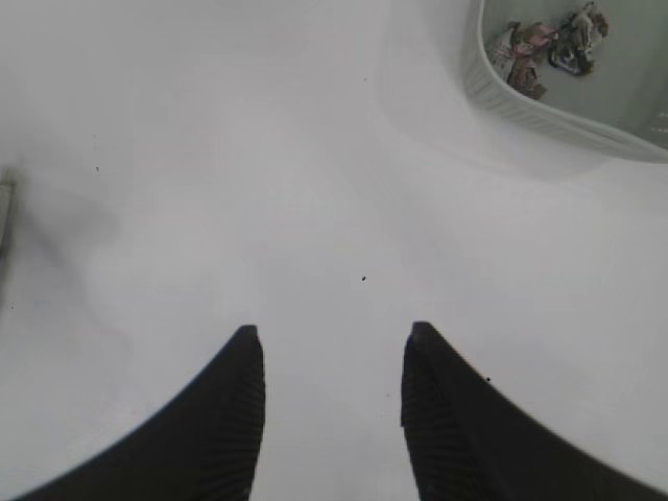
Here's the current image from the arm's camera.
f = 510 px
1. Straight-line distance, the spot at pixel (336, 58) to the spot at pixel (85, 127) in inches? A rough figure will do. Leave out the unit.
7
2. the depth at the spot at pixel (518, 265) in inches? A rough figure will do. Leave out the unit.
13
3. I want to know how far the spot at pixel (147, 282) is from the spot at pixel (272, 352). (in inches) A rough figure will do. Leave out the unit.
4
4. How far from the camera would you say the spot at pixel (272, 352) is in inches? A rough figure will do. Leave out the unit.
13
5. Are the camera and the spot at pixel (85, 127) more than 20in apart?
nope
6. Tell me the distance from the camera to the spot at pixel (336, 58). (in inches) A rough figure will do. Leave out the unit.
13
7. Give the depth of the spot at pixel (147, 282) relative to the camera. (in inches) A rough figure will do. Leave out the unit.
13
